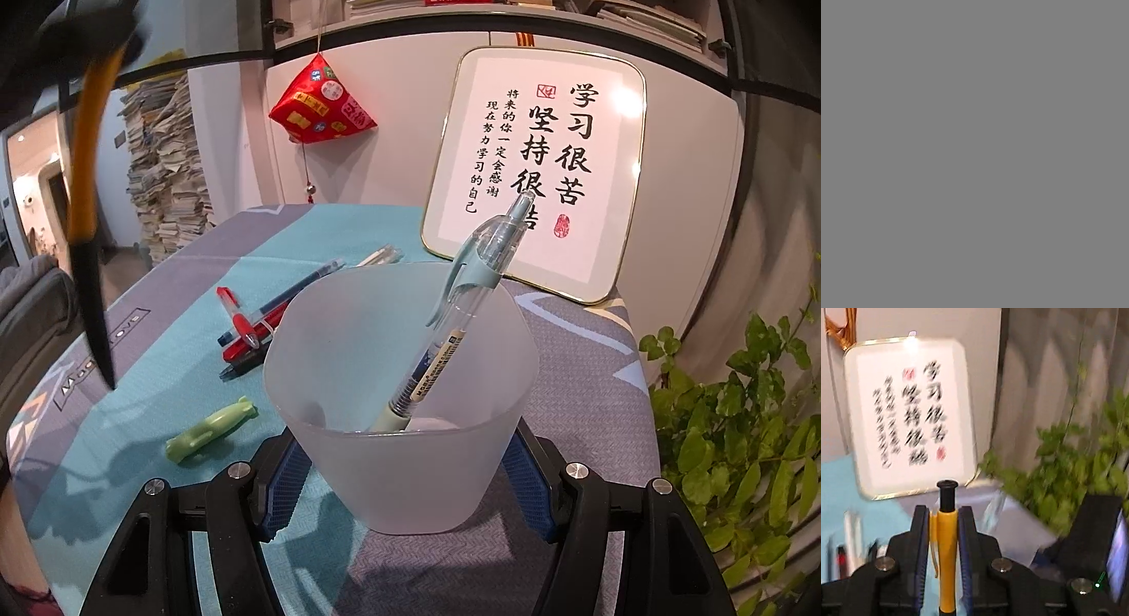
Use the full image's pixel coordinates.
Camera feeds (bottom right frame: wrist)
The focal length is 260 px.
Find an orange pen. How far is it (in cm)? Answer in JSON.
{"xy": [946, 554], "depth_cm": 12.1}
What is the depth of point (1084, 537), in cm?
13.1
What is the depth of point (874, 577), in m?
0.07
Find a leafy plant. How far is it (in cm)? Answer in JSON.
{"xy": [1085, 464], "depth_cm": 62.4}
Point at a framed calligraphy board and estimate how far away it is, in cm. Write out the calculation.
Position in the image: (909, 418)
Edges: (902, 338), (918, 492)
Size in pixels = sqrt((918 - 902)^2 + (492 - 338)^2) = 155 px
Real size ≈ 24.3 cm
Depth = focal length * real size / size in pixels = 260 * 24.3 / 155 = 40.8 cm
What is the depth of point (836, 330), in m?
0.53
